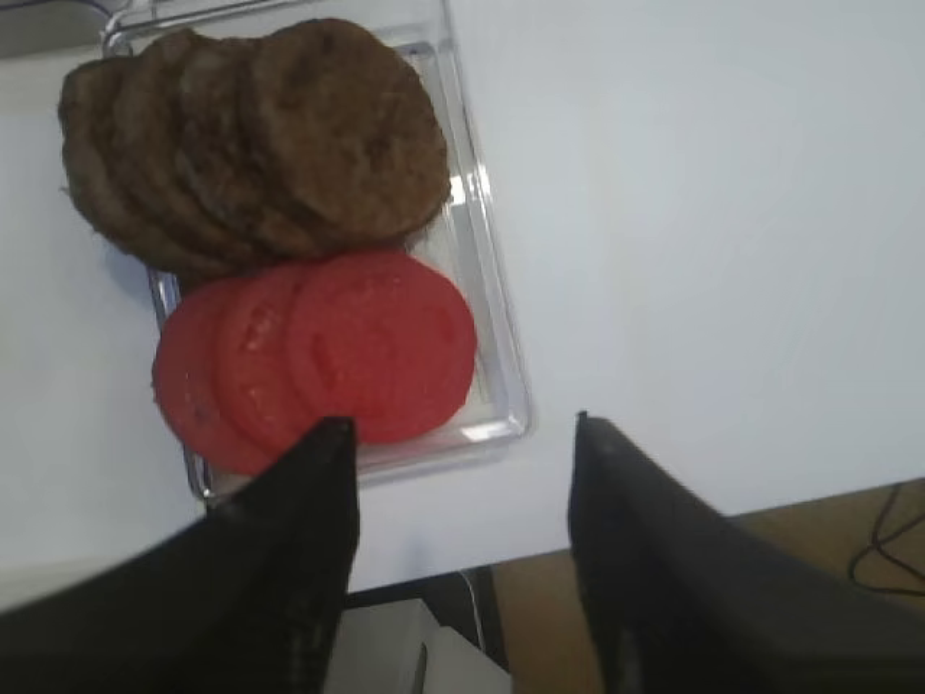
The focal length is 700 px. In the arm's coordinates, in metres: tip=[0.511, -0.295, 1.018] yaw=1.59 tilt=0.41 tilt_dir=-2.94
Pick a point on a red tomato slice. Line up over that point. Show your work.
Red tomato slice: pixel (380, 340)
Going straight down, the gripper lands at: (494, 391)
Gap right in the image ≈ -0.046 m
Gap up in the image ≈ 0.022 m
Image right, in the arm's axes = (cos(yaw), sin(yaw)) = (cos(1.59), sin(1.59)) = (-0.019, 1.000)
Image up, in the arm's axes = (-sin(yaw), cos(yaw)) = (-1.000, -0.019)
Move = gap right × image right + gap up × image up = -0.046 × (-0.019, 1.000) + 0.022 × (-1.000, -0.019) = (-0.021, -0.046) m
Target = tip + move = (0.511, -0.295) + (-0.021, -0.046) = (0.490, -0.341) m
Length of the move = √((-0.021)² + (-0.046)²) = 0.051 m
Lined up before moving (within 0.02 m)? 0.051 ≥ 0.02, so no
